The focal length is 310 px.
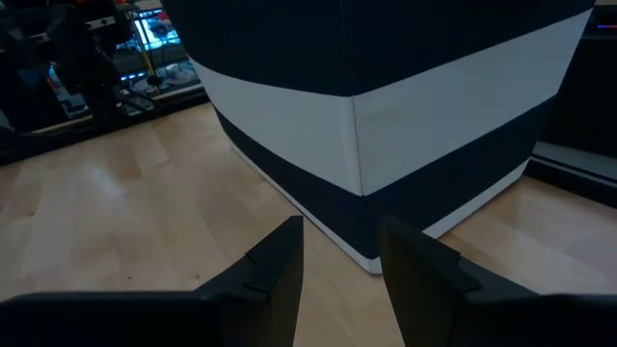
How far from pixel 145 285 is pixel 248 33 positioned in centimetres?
23.0

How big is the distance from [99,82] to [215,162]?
322 mm

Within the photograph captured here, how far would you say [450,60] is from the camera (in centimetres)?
17.3

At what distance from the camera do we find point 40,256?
12.93 inches

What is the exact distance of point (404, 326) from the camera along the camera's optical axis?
3.35 inches

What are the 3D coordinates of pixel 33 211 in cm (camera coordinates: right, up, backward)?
(-36.0, -4.7, -40.4)

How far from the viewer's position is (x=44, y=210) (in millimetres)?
403

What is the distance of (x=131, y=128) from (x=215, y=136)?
21.4 cm

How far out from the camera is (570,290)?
0.222 metres

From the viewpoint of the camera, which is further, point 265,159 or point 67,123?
point 67,123

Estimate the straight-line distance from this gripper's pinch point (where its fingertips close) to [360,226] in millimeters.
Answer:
108

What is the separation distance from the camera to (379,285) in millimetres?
261

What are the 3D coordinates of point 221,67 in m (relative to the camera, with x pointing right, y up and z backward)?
(-0.077, 0.093, -0.271)

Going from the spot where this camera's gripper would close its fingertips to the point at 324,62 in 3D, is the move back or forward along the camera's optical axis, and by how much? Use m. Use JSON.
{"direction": "forward", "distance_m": 0.040}

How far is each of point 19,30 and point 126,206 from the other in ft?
0.866

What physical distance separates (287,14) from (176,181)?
32.9 centimetres

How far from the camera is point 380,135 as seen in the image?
17.1cm

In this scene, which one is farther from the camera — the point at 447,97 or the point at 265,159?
the point at 265,159

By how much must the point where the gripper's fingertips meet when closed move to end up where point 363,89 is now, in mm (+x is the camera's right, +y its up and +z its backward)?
(15, 60, -41)

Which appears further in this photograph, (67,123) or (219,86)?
(67,123)

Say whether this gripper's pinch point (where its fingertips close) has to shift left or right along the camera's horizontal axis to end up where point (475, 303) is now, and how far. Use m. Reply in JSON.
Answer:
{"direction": "right", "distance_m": 0.018}

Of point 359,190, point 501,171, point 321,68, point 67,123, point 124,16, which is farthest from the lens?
point 67,123

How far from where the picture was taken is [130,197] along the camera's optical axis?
1.328 ft

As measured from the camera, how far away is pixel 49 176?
485 millimetres

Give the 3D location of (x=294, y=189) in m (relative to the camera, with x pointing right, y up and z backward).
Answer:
(-0.014, -0.013, -0.291)

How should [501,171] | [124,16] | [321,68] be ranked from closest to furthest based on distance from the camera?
[321,68] < [501,171] < [124,16]

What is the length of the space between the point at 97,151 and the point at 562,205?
66.4cm
